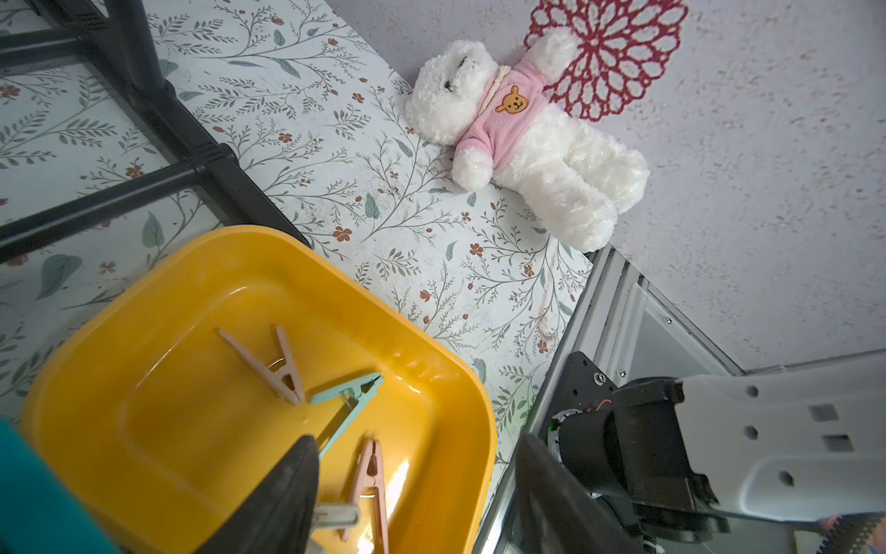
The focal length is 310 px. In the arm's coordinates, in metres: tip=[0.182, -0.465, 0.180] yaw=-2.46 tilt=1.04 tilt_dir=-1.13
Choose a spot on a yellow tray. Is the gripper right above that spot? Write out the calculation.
Yellow tray: pixel (143, 298)
Where the gripper would land: (335, 458)
Gap right in the image ~ -0.132 m
Gap up in the image ~ 0.079 m
Image right, in the arm's axes = (cos(yaw), sin(yaw)) = (cos(-2.46), sin(-2.46)) = (-0.777, -0.630)
Image up, in the arm's axes = (-sin(yaw), cos(yaw)) = (0.630, -0.777)
Move = gap right * image right + gap up * image up = -0.132 * (-0.777, -0.630) + 0.079 * (0.630, -0.777) = (0.152, 0.022) m
Target = tip + move = (0.182, -0.465) + (0.152, 0.022) = (0.334, -0.443) m
Distance to move = sqrt(0.152**2 + 0.022**2) = 0.154 m
Lined up (within 0.02 m)? 0.154 >= 0.02, so no
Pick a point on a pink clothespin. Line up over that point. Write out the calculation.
Pink clothespin: pixel (372, 480)
Where the gripper would land: (335, 458)
Gap right in the image ~ 0.028 m
Gap up in the image ~ -0.013 m
Image right, in the arm's axes = (cos(yaw), sin(yaw)) = (cos(-2.46), sin(-2.46)) = (-0.777, -0.630)
Image up, in the arm's axes = (-sin(yaw), cos(yaw)) = (0.630, -0.777)
Move = gap right * image right + gap up * image up = 0.028 * (-0.777, -0.630) + (-0.013) * (0.630, -0.777) = (-0.030, -0.008) m
Target = tip + move = (0.182, -0.465) + (-0.030, -0.008) = (0.152, -0.473) m
Distance to move = sqrt((-0.030)**2 + (-0.008)**2) = 0.031 m
Already lined up (within 0.02 m)? 0.031 >= 0.02, so no
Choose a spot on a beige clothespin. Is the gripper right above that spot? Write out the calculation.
Beige clothespin: pixel (283, 370)
Where the gripper would land: (335, 458)
Gap right in the image ~ -0.048 m
Gap up in the image ~ 0.055 m
Image right, in the arm's axes = (cos(yaw), sin(yaw)) = (cos(-2.46), sin(-2.46)) = (-0.777, -0.630)
Image up, in the arm's axes = (-sin(yaw), cos(yaw)) = (0.630, -0.777)
Move = gap right * image right + gap up * image up = -0.048 * (-0.777, -0.630) + 0.055 * (0.630, -0.777) = (0.072, -0.012) m
Target = tip + move = (0.182, -0.465) + (0.072, -0.012) = (0.254, -0.477) m
Distance to move = sqrt(0.072**2 + (-0.012)**2) = 0.073 m
Lined up (within 0.02 m)? 0.073 >= 0.02, so no
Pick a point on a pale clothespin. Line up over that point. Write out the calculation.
Pale clothespin: pixel (336, 516)
Where the gripper would land: (335, 458)
Gap right in the image ~ 0.003 m
Gap up in the image ~ -0.032 m
Image right, in the arm's axes = (cos(yaw), sin(yaw)) = (cos(-2.46), sin(-2.46)) = (-0.777, -0.630)
Image up, in the arm's axes = (-sin(yaw), cos(yaw)) = (0.630, -0.777)
Move = gap right * image right + gap up * image up = 0.003 * (-0.777, -0.630) + (-0.032) * (0.630, -0.777) = (-0.022, 0.023) m
Target = tip + move = (0.182, -0.465) + (-0.022, 0.023) = (0.160, -0.442) m
Distance to move = sqrt((-0.022)**2 + 0.023**2) = 0.032 m
Already lined up (within 0.02 m)? 0.032 >= 0.02, so no
